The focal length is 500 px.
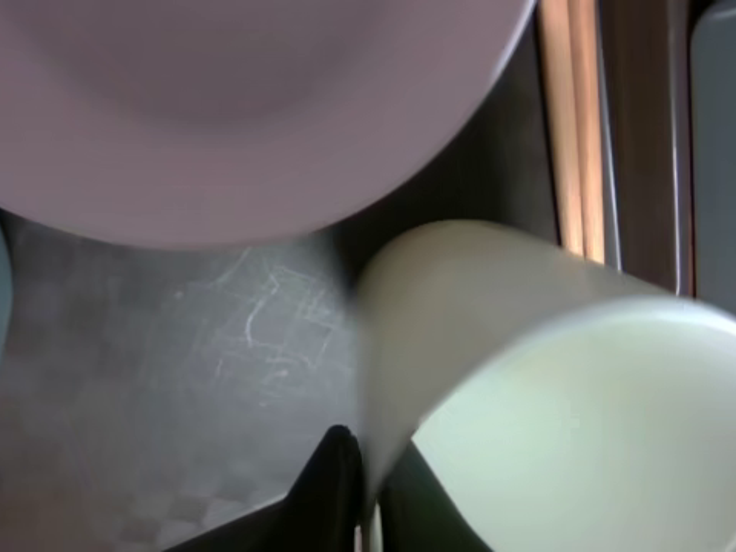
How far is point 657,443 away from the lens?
0.389ft

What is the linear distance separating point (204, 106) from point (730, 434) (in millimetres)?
143

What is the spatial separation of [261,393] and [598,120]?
13.2 cm

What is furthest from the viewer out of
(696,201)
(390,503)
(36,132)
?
(696,201)

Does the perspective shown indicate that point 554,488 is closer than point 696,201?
Yes

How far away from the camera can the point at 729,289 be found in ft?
0.561

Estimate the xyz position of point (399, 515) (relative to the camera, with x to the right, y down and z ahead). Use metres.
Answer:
(0.004, 0.030, 0.062)

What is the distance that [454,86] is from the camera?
0.307 feet

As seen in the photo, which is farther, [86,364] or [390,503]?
[86,364]

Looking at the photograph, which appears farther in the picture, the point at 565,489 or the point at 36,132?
the point at 565,489

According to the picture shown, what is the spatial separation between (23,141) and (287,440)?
12.2 centimetres

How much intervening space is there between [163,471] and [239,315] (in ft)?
0.204

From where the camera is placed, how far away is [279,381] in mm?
160

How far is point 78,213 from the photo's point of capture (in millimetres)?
81

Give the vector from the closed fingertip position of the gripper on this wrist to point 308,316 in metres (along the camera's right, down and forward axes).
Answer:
(-0.016, -0.021, 0.058)

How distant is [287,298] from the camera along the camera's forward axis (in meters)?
0.149

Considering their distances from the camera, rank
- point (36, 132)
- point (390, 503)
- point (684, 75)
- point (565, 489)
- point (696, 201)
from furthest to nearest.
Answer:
point (696, 201), point (684, 75), point (565, 489), point (36, 132), point (390, 503)

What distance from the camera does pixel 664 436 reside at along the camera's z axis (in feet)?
0.385

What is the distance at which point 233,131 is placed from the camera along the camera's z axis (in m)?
0.127

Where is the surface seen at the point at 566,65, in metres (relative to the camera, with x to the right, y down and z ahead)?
(0.053, -0.056, 0.133)

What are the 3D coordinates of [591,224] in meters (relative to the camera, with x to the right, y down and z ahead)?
(0.072, -0.016, 0.161)

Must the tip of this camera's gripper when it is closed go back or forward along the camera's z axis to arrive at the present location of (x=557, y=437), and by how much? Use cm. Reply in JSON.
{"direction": "forward", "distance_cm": 3.7}

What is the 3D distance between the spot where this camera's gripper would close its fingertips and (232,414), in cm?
7.8

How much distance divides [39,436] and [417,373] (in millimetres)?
126

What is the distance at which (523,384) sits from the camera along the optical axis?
0.453 feet

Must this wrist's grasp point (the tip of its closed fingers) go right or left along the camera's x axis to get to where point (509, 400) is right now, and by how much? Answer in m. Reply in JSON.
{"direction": "right", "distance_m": 0.042}

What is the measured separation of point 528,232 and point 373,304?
0.058 m
